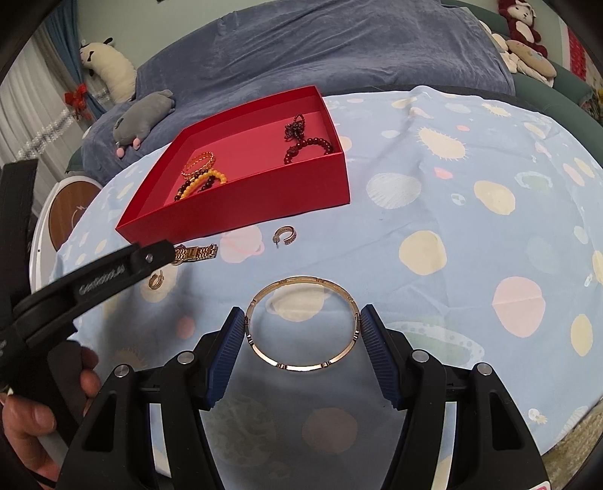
I need the actual distance from point x=244, y=420 to point x=238, y=332, not the on-screen one. Round it.
Close to 6 centimeters.
How far is point x=444, y=190 to point x=208, y=273? Round it.
I get 21 centimeters.
Point x=208, y=273 or point x=238, y=332, farther from camera?
Point x=208, y=273 is further away.
I need to know which of point x=444, y=190 and point x=244, y=420 is farther from the camera.
Point x=444, y=190 lies farther out.
Estimate the true distance between point x=196, y=288 and point x=117, y=351. Round it.
12 centimeters or so.
Camera-to-point x=341, y=367 range? Round it.
I'd estimate 12 centimeters.
